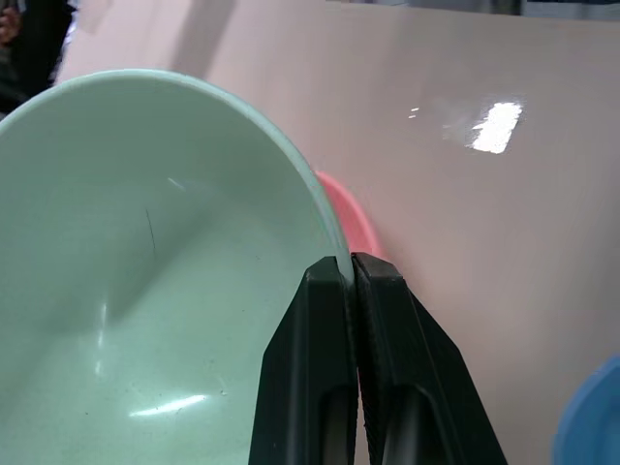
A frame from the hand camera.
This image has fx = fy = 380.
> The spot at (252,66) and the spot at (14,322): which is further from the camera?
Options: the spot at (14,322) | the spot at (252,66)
the spot at (252,66)
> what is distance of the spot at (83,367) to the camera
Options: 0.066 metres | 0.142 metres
0.142 metres
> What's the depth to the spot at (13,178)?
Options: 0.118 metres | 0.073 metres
0.118 metres
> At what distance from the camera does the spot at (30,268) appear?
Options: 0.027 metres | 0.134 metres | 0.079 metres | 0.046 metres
0.134 metres
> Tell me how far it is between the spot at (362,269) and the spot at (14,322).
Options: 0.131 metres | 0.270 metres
0.131 metres
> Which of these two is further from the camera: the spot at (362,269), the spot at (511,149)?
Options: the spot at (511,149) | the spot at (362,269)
the spot at (511,149)
